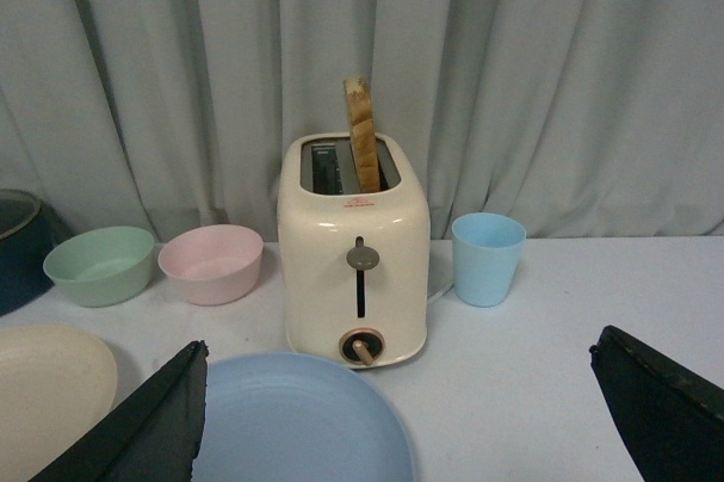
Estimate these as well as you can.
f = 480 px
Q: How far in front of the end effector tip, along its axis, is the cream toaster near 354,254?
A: 228 mm
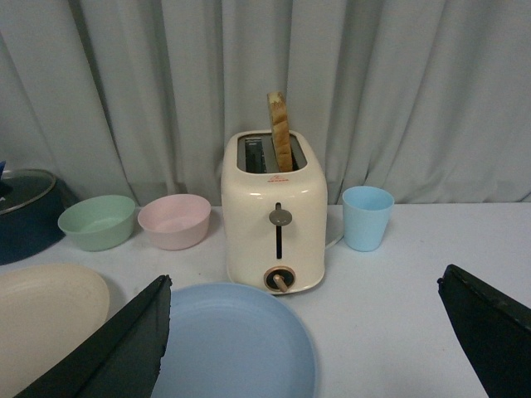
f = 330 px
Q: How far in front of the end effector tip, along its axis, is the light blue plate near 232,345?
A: 166 mm
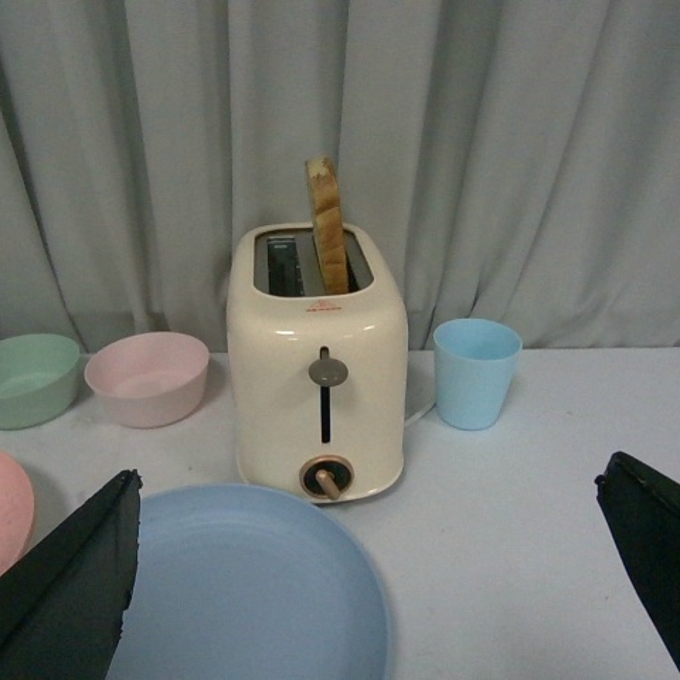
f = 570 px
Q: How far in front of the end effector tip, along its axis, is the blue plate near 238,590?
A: 166 mm
